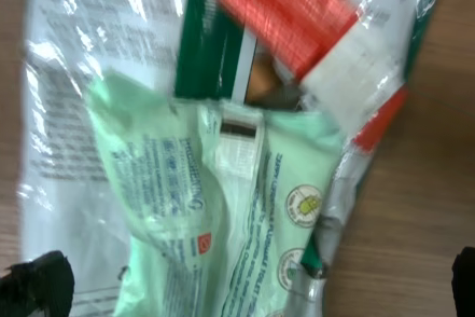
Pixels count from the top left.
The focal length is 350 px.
| jaw alignment to the green packet at (221, 166) | Left: 1 centimetre, up: 2 centimetres |
| the green packet at (221, 166) distance along gripper axis | 2 centimetres |
